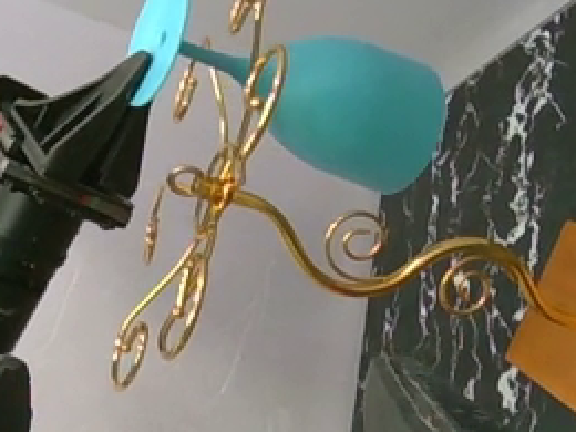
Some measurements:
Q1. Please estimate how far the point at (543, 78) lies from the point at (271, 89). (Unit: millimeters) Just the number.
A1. 430

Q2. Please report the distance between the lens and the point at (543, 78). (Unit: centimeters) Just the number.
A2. 80.8

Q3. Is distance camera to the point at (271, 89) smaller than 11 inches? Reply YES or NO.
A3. NO

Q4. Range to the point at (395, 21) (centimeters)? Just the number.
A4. 91.5

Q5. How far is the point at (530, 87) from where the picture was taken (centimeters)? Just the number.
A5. 82.2

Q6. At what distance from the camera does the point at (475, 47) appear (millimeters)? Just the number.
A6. 916

